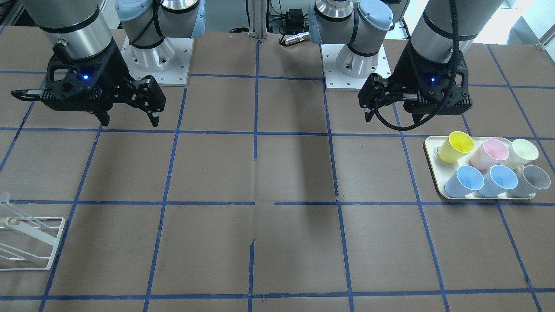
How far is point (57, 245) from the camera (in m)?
0.77
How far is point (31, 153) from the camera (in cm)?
89.9
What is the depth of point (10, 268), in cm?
73.2
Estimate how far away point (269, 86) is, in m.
1.07
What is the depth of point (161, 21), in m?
0.91
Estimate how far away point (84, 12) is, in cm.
36.7
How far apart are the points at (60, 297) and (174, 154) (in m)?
0.44
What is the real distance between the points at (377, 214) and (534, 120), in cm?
69.8
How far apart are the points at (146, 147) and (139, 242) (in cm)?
29.5
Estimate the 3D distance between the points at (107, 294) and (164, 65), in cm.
73.2
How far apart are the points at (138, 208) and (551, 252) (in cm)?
113.1
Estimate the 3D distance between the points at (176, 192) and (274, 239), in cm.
30.9
